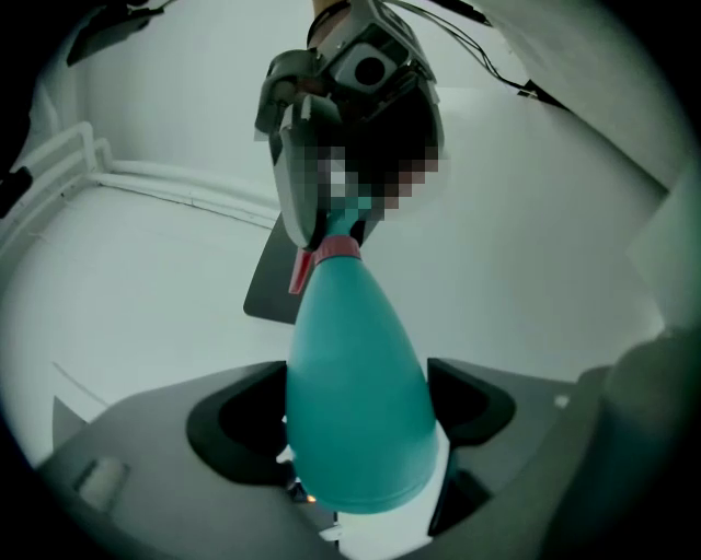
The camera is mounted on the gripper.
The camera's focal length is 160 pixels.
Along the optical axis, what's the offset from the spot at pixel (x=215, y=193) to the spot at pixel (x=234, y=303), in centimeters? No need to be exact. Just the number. -12
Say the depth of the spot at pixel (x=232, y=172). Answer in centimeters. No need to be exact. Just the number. 71
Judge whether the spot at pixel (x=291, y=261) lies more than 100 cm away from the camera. No
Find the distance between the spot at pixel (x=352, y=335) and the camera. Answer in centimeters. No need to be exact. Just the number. 8
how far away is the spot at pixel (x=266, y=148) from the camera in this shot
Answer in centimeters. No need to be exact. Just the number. 67
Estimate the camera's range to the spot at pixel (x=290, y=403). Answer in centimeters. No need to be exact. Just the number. 7
